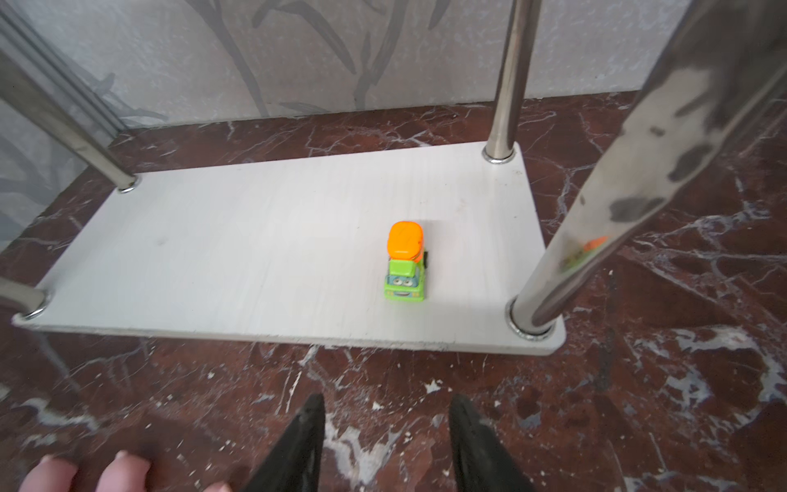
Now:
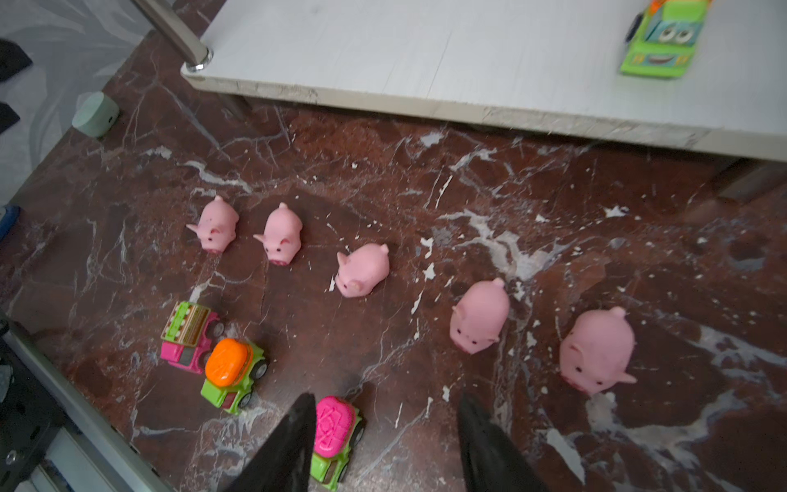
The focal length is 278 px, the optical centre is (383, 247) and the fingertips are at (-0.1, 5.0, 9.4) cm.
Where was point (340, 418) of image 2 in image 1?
out of view
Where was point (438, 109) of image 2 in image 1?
[259, 338]
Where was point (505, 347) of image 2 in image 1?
out of view
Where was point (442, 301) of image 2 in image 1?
out of view
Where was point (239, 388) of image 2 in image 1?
out of view
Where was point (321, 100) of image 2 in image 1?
[159, 335]
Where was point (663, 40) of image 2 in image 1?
[397, 284]
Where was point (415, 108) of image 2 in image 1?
[241, 337]
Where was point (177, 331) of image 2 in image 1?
out of view
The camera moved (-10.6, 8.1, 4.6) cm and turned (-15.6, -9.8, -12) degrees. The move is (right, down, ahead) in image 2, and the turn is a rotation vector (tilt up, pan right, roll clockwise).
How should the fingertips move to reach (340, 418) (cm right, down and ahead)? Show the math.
Same point in image 1: out of view, so can't triangulate
Depth by eye: about 17.1 cm
Right of the camera: about -2.6 cm
Down from the camera: about 9.8 cm
From the fingertips = (right, down, depth) - fingertips = (-2.6, 9.8, 17.1) - (-0.1, 5.0, 9.4) = (-2.5, 4.8, 7.7) cm
Between the fingers? no
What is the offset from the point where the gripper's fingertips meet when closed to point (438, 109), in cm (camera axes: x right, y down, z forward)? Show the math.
Same point in image 1: (259, 338)
Lens distortion: small
Without the rotation = (259, 338) rotated by (15.6, 9.8, 12) degrees = (309, 237)
Shift in x = 309 - 438 = -129 px
Pixels from centre = 309 - 383 = -74 px
Depth = (focal length * move right - pixels from centre * move ahead) / shift = (278 * (-10.6) - (-74) * 4.6) / (-129) = (-2946.8 - (-340.4)) / (-129) = -2606.4 / (-129) = 20.2 cm
Right of the camera: about 4.0 cm
Down from the camera: about -9.4 cm
From the fingertips = (right, down, depth) - fingertips = (4.0, -9.4, 20.2) - (-0.1, 5.0, 9.4) = (4.1, -14.4, 10.8) cm
Between the fingers? no
